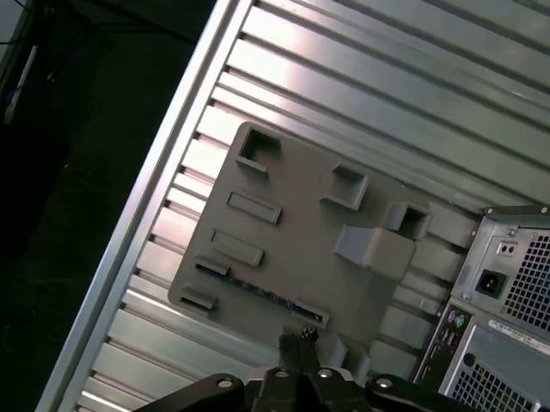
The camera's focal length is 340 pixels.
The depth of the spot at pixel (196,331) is 0.361 metres.
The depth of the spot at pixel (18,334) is 1.170 metres.
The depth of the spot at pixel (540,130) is 0.366 metres.
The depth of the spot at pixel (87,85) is 1.188 metres.
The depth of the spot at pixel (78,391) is 0.360 metres.
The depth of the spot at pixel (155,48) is 1.188 metres.
